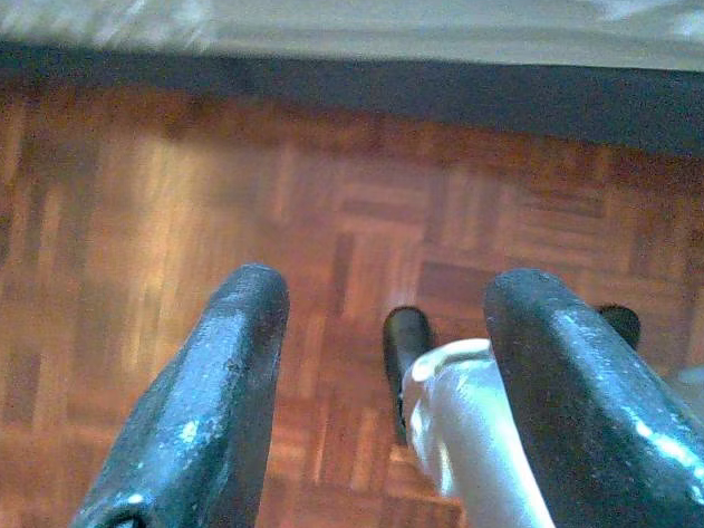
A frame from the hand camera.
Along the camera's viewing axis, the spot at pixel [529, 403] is 8.2 centimeters out.
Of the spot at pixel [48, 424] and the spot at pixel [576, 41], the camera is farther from the spot at pixel [48, 424].
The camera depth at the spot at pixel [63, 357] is 69.7 centimeters.
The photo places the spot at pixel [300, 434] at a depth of 67.5 centimeters.
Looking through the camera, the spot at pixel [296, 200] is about 67.8 centimeters away.
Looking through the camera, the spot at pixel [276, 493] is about 67.6 centimeters away.
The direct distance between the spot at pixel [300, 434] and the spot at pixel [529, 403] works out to 64.5 centimeters.
